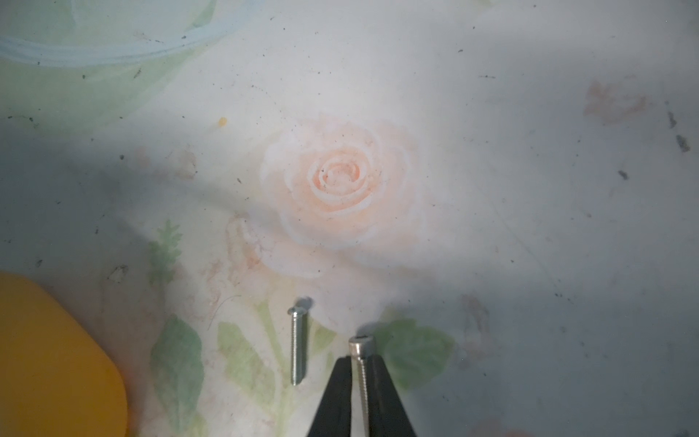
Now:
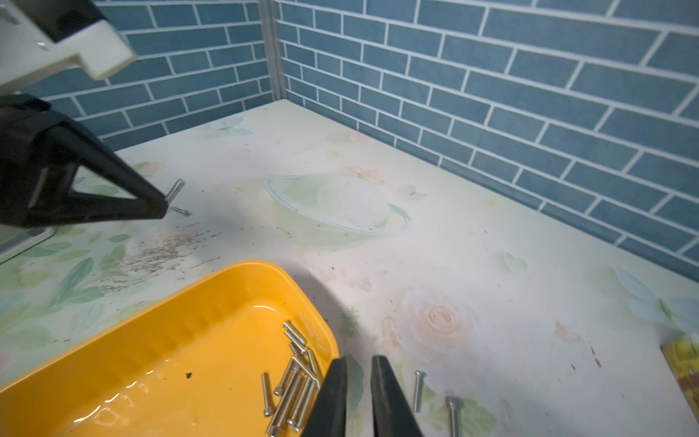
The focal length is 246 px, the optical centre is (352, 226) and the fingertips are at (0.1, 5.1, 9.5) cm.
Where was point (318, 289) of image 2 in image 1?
[101, 213]
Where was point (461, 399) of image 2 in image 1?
[385, 325]
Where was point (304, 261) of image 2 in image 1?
[67, 167]
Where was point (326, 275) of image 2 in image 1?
[112, 176]
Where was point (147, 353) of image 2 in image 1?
out of view
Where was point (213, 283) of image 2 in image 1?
out of view
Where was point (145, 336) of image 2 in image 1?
out of view
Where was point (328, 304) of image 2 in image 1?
[124, 236]
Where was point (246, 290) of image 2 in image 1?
out of view
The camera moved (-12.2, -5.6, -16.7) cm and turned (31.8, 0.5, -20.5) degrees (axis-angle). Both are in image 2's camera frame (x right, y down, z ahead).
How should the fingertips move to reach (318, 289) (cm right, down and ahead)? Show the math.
Same point in image 1: (101, 213)
Lens distortion: small
Corrected for the turn = (101, 213) rotated by (-31.8, -0.5, 20.5) degrees = (87, 259)
Shift in x = 87 − 318 = -231 px
Pixels from centre = 87 − 352 = -265 px
Depth = (focal length × move right − pixels from centre × move ahead) ÷ shift = (246 × (-12.2) − (-265) × (-16.7)) ÷ (-231) = (-3001.2 − 4425.5) ÷ (-231) = -7426.7 ÷ (-231) = 32.2 cm
Right of the camera ≈ -4.5 cm
Down from the camera ≈ 7.7 cm
Offset = (right, down, depth) − fingertips = (-4.5, 7.7, 32.2) − (0.1, 5.1, 9.5) = (-4.6, 2.6, 22.7) cm
Is that point where the fingertips would close? no
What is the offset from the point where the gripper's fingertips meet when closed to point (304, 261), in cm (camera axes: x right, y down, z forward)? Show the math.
Same point in image 1: (67, 167)
Lens distortion: small
Corrected for the turn = (67, 167) rotated by (-31.8, -0.5, 20.5) degrees = (98, 212)
Shift in x = 98 − 304 = -206 px
Pixels from centre = 98 − 352 = -254 px
Depth = (focal length × move right − pixels from centre × move ahead) ÷ shift = (246 × (-12.2) − (-254) × (-16.7)) ÷ (-206) = (-3001.2 − 4241.8) ÷ (-206) = -7243 ÷ (-206) = 35.2 cm
Right of the camera ≈ -7.0 cm
Down from the camera ≈ 4.7 cm
Offset = (right, down, depth) − fingertips = (-7.0, 4.7, 35.2) − (0.1, 5.1, 9.5) = (-7.1, -0.4, 25.7) cm
Is that point where the fingertips would close? no
